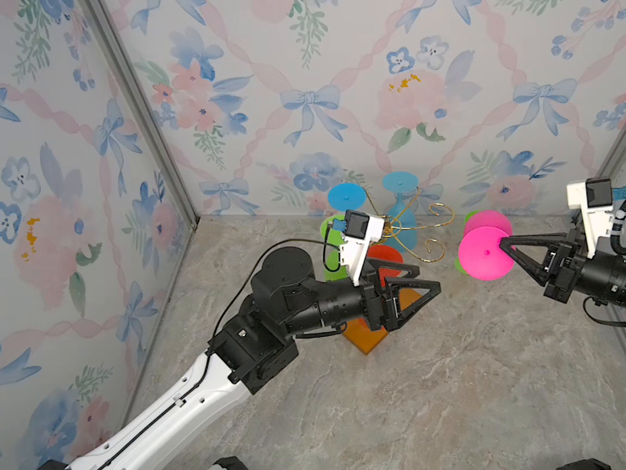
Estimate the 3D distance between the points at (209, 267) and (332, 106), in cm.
54.2
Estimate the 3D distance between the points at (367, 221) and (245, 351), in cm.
21.3
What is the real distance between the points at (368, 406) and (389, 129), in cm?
67.6
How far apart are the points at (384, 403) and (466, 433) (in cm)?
18.1
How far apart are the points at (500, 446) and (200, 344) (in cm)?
70.8
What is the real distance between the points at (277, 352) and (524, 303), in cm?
76.9
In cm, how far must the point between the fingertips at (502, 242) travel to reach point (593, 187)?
12.8
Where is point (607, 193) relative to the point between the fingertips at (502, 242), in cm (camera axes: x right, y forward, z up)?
8.8, -9.2, 5.1
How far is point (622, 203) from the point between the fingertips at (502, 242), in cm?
14.4
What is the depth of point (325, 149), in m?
1.092
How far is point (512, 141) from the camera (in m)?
1.068
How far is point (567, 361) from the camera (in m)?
0.948
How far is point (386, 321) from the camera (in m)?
0.499
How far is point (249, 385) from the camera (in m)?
0.448
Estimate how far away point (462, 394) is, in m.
0.897
